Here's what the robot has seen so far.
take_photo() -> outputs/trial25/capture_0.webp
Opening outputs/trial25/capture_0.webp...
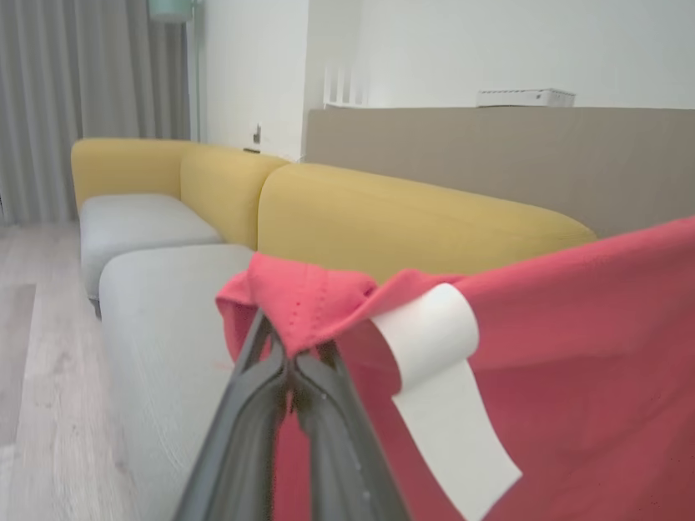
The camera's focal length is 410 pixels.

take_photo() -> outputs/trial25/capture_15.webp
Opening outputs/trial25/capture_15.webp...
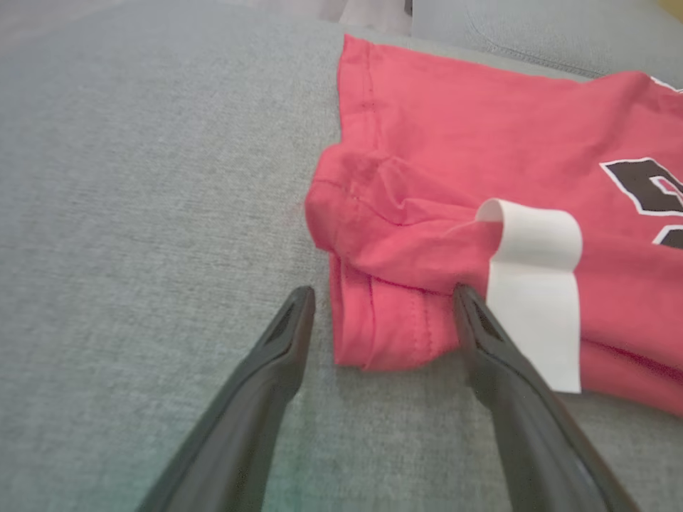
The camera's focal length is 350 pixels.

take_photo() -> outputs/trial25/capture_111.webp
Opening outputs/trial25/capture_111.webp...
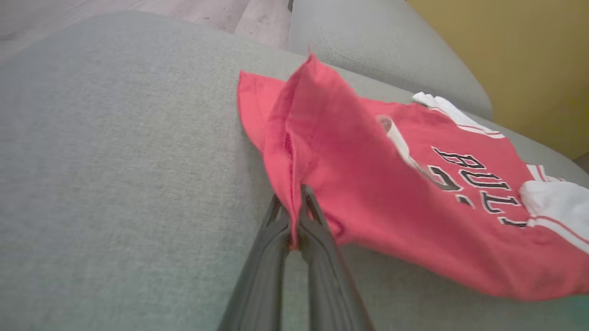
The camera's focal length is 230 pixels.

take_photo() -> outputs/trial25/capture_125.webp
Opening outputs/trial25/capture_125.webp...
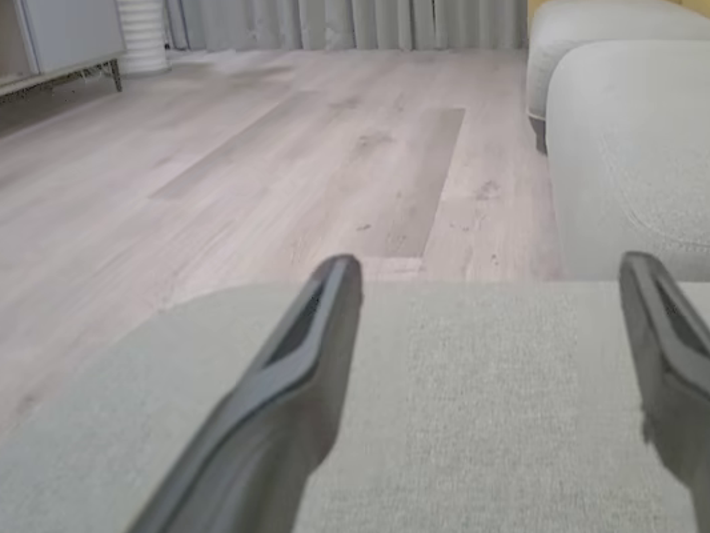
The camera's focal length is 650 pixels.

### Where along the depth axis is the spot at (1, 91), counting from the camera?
The spot at (1, 91) sits about 228.9 centimetres away.

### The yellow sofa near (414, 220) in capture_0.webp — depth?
96.3 centimetres, roughly.

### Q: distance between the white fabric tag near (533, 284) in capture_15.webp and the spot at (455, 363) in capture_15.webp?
I'd say 3.4 centimetres.

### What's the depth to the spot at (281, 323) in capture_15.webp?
8.7 centimetres or so.

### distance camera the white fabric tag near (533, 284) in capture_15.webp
I'd say 9.6 centimetres.

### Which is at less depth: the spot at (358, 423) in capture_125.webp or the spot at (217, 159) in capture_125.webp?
The nearer one is the spot at (358, 423) in capture_125.webp.

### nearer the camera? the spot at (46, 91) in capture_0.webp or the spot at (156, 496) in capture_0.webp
The spot at (156, 496) in capture_0.webp is nearer the lens.

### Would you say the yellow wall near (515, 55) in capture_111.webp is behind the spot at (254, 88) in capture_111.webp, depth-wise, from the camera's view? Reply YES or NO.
YES

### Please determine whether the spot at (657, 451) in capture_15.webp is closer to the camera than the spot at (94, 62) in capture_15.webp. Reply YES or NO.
YES

